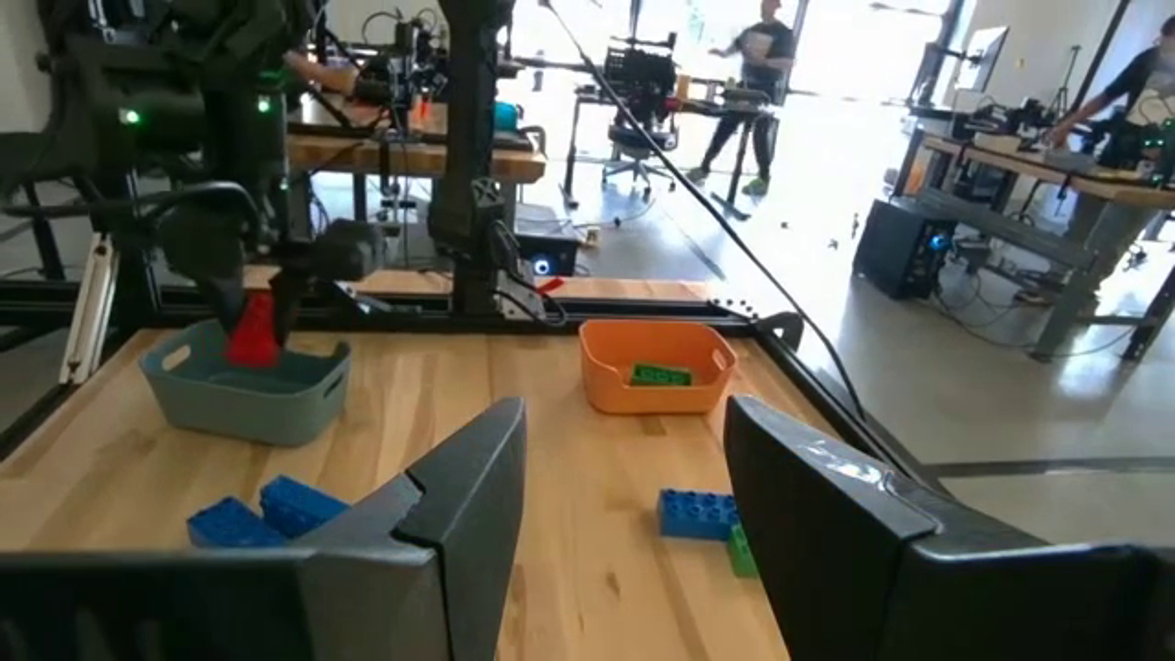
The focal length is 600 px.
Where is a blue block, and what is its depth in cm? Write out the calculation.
Location: (694, 513)
Edges: (696, 538), (700, 493)
Size in the image = √((700 − 696)² + (538 − 493)²) = 45 px
True size ≈ 3.4 cm
Depth = focal length × true size / size in the image = 600 × 3.4 / 45 = 45.3 cm
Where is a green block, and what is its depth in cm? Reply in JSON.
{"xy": [650, 375], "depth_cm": 63.0}
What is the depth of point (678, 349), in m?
0.667
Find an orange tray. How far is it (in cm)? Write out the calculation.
Location: (621, 346)
Edges: (582, 368), (733, 368)
Size in the image = 733 − 582 = 151 px
True size ≈ 15.4 cm
Depth = focal length × true size / size in the image = 600 × 15.4 / 151 = 61.2 cm
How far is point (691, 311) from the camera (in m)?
0.806
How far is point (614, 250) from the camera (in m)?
3.309
